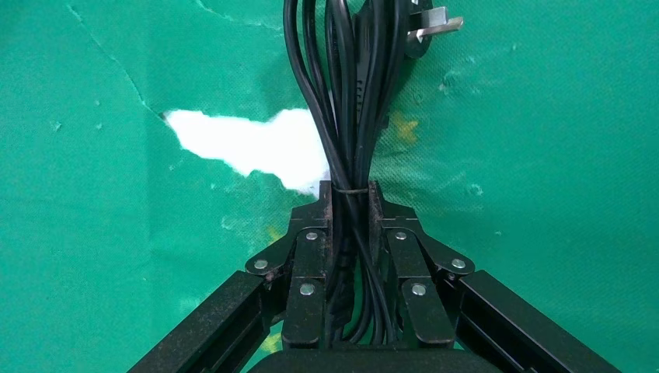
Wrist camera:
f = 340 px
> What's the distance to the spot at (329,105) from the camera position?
Maybe 13.0 cm.
